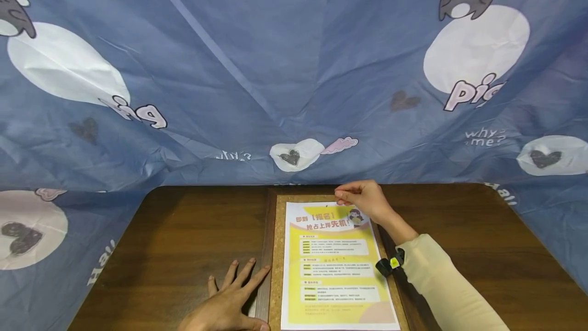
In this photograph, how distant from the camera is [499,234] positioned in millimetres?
585

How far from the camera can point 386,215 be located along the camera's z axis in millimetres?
417

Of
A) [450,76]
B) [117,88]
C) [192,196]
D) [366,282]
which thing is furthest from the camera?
[192,196]

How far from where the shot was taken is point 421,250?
0.365 meters

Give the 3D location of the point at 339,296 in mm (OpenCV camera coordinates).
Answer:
(84, 280, 449)

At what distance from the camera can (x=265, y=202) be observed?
63.1 centimetres

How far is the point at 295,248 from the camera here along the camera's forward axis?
515 millimetres

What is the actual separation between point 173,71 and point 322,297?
1.601 feet

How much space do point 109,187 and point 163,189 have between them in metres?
0.239

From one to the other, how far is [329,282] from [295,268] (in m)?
0.074

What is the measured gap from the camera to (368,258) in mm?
504

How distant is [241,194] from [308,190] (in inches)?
7.47

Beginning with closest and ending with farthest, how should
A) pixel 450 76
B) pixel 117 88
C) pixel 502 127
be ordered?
pixel 117 88
pixel 450 76
pixel 502 127

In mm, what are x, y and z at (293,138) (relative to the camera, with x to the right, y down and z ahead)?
(-6, -58, 440)

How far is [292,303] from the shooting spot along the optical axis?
1.425ft

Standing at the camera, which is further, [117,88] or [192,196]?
[192,196]

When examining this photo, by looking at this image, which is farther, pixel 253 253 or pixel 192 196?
pixel 192 196

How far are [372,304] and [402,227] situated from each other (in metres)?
0.179

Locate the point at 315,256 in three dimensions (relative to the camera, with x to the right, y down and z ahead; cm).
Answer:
(4.2, 22.0, 50.6)

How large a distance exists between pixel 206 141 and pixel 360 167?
37.1cm

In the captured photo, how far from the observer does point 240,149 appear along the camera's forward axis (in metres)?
0.488

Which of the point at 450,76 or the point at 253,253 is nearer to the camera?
the point at 450,76

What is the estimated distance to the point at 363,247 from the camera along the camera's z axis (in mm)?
524
